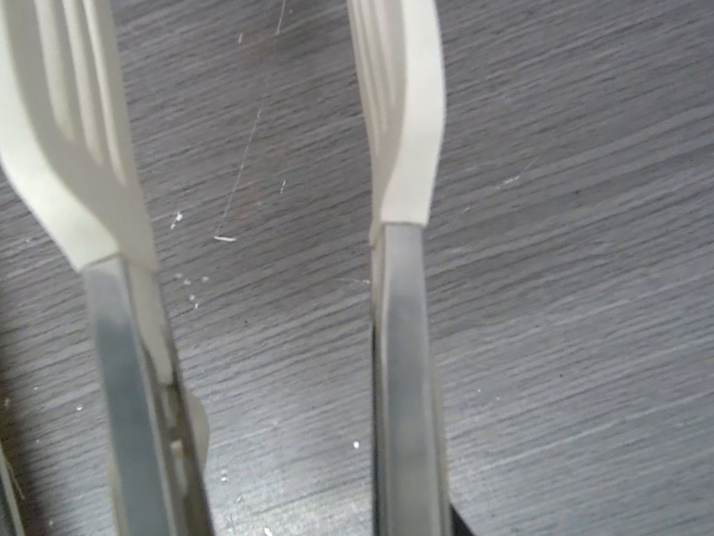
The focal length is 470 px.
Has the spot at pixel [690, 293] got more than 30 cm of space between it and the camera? No
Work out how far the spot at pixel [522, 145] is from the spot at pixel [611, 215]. ~3.7 cm
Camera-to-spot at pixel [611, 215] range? Looks like 16.8 cm.
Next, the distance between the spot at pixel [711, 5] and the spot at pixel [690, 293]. Somewhere around 8.9 cm.
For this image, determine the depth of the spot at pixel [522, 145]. Somewhere near 16.3 cm.
